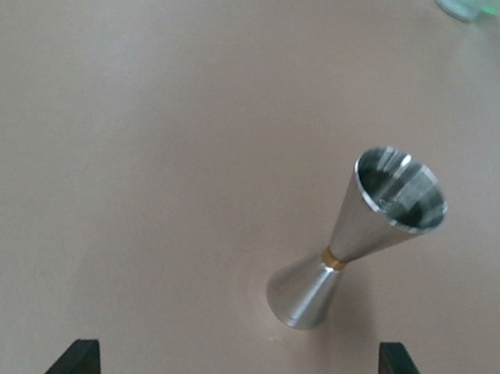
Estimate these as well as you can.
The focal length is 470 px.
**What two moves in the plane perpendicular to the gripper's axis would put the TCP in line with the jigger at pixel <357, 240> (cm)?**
It's 5.2 cm to the right and 2.4 cm up.

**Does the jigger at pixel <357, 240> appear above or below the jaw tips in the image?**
The jigger at pixel <357, 240> appears above the jaw tips in the image.

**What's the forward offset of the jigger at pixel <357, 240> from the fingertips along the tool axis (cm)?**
Approximately 6.4 cm.

